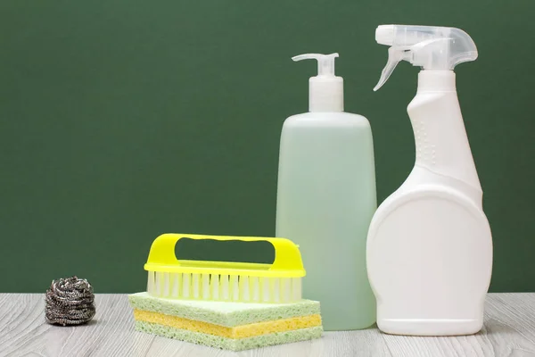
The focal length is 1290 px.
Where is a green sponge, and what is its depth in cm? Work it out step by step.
Position in the image: (223, 310)
Endpoints: (132, 306), (317, 313)
Apparent size = √((317 − 132)² + (313 − 306)²) = 185 px
Actual size ≈ 15.5 cm
Distance from the camera = focal length × actual size / apparent size = 1290 × 15.5 / 185 = 108.1 cm
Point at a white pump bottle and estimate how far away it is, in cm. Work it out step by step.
Position in the image: (431, 202)
Endpoints: (431, 333), (433, 28)
Apparent size = √((433 − 431)² + (333 − 28)²) = 305 px
Actual size ≈ 26.5 cm
Distance from the camera = focal length × actual size / apparent size = 1290 × 26.5 / 305 = 112.1 cm
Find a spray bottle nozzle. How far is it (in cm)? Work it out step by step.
Position in the image: (424, 47)
Endpoints: (377, 42), (475, 47)
Apparent size = √((475 − 377)² + (47 − 42)²) = 98 px
Actual size ≈ 8.7 cm
Distance from the camera = focal length × actual size / apparent size = 1290 × 8.7 / 98 = 114.5 cm
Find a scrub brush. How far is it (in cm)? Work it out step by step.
Position in the image: (225, 273)
Endpoints: (144, 268), (301, 277)
Apparent size = √((301 − 144)² + (277 − 268)²) = 157 px
Actual size ≈ 13.5 cm
Distance from the camera = focal length × actual size / apparent size = 1290 × 13.5 / 157 = 110.9 cm
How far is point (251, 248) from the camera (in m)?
1.34
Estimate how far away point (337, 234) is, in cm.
113.9
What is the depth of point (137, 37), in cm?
134.1
